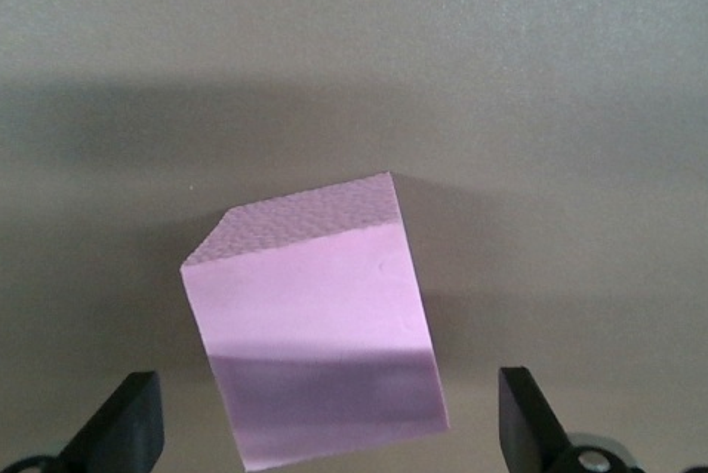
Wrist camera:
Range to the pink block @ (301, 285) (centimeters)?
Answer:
14.5 cm
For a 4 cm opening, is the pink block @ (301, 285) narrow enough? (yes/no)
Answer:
no
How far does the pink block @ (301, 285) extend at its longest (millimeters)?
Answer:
80 mm
